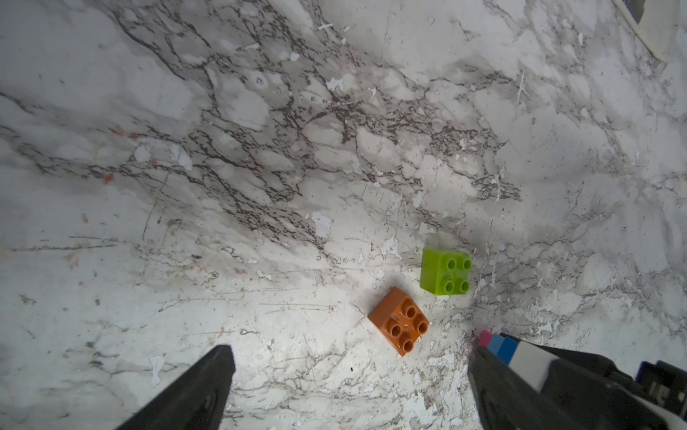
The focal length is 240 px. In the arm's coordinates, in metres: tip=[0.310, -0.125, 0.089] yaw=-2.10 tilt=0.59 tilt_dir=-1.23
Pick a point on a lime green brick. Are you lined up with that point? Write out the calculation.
Lime green brick: at (446, 272)
Going straight down, the gripper lands at: (302, 294)
Gap right in the image ≈ 0.107 m
Gap up in the image ≈ 0.009 m
Image right, in the arm's axes = (cos(yaw), sin(yaw)) = (cos(-2.10), sin(-2.10)) = (-0.505, -0.863)
Image up, in the arm's axes = (-sin(yaw), cos(yaw)) = (0.863, -0.505)
Move = gap right × image right + gap up × image up = 0.107 × (-0.505, -0.863) + 0.009 × (0.863, -0.505) = (-0.046, -0.097) m
New position = tip + move = (0.310, -0.125) + (-0.046, -0.097) = (0.264, -0.222) m
Length of the move = √((-0.046)² + (-0.097)²) = 0.107 m
Lined up (within 0.02 m)? 0.107 ≥ 0.02, so no
